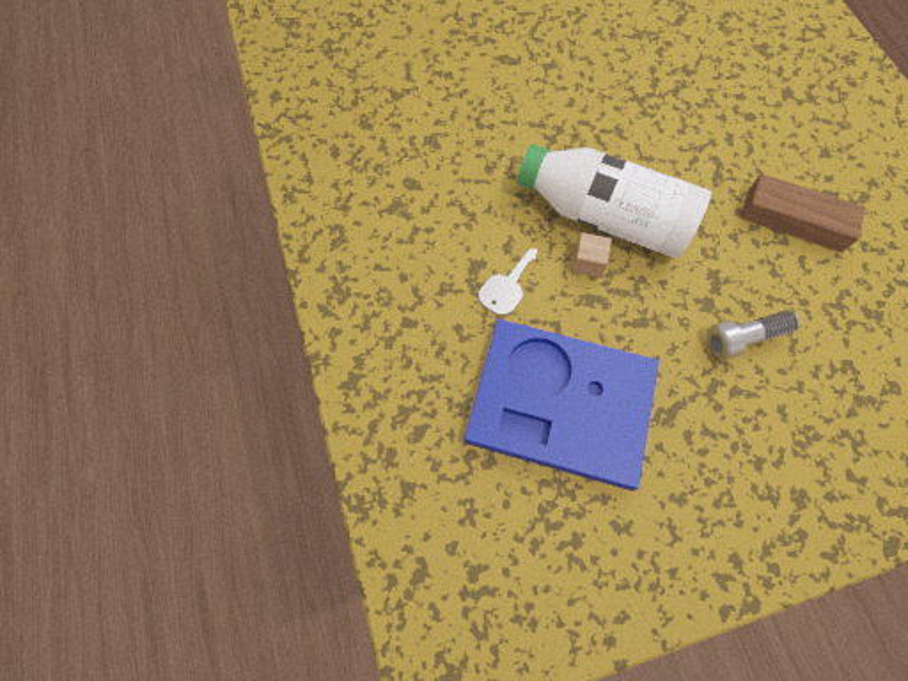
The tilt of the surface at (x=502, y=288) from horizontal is 0°.
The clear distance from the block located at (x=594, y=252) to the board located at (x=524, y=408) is 2in.
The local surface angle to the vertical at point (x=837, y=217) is 90°.
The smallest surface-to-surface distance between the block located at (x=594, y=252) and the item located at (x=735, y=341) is 3in.
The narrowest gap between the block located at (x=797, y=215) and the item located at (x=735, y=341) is 3in.
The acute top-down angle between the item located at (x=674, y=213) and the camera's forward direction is 64°.
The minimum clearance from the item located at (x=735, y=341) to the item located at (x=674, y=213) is 2in.
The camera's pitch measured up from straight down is 21°.
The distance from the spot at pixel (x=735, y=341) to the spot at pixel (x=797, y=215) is 5in.
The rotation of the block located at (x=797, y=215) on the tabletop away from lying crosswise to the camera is 24°.
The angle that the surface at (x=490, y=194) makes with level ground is 0°.
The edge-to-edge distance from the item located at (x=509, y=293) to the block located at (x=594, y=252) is 1in.
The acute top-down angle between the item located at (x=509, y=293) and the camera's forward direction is 38°.
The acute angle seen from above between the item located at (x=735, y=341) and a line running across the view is 17°.
